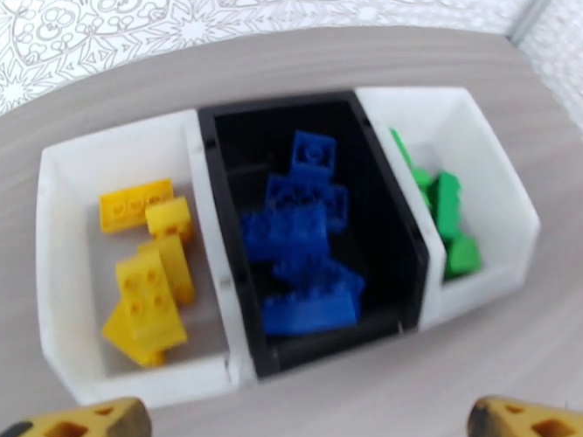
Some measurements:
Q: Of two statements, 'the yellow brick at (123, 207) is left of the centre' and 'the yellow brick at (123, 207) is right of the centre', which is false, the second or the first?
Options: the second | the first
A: the second
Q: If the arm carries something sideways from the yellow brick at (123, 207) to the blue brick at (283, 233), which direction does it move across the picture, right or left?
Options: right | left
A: right
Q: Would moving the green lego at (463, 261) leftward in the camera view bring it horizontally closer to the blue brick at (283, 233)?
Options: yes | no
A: yes
